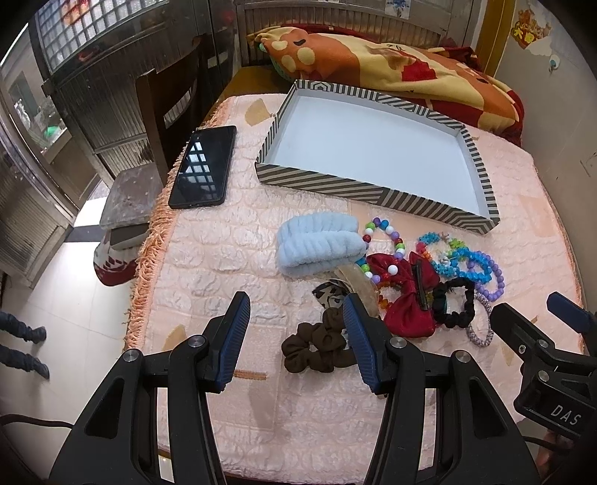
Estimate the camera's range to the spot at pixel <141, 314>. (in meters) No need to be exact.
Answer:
0.19 meters
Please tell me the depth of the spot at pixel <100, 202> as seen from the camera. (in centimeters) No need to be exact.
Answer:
128 centimeters
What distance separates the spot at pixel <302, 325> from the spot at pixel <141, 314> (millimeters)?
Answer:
165 millimeters
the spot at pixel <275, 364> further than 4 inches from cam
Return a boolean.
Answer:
true
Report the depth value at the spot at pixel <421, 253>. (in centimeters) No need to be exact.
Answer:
23 centimeters
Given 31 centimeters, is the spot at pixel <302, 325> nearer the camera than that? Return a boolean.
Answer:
true
